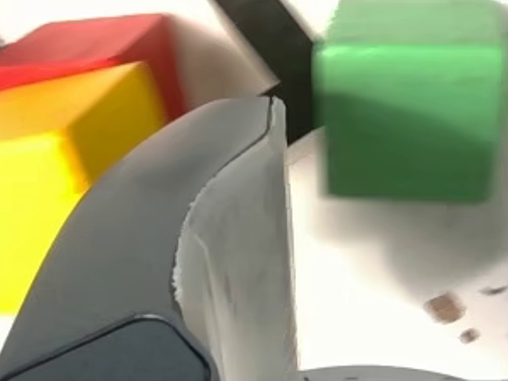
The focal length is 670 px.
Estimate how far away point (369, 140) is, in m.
0.152
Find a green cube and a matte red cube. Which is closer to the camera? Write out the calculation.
Green cube: pixel (410, 72), depth ≈ 14.2 cm
Matte red cube: pixel (77, 46), depth ≈ 16.8 cm
Compare the depths: 14.2 < 16.8
Closer to the camera: green cube
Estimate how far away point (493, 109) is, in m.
0.142
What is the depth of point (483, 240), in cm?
20.5
